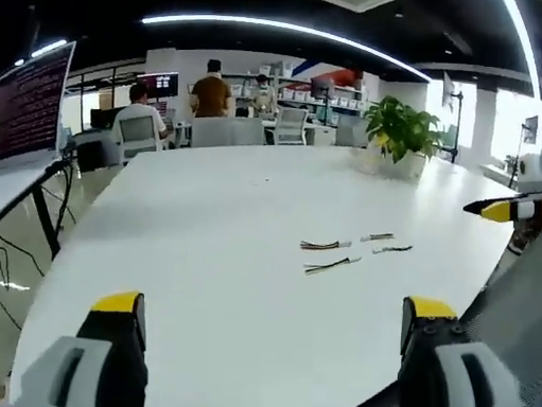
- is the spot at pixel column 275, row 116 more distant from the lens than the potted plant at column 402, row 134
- yes
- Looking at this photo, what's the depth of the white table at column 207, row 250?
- 34.5 cm
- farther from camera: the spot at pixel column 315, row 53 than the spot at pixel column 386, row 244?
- yes
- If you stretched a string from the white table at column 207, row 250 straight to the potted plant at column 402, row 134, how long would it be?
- 78.6 cm
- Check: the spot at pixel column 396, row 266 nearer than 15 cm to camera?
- no
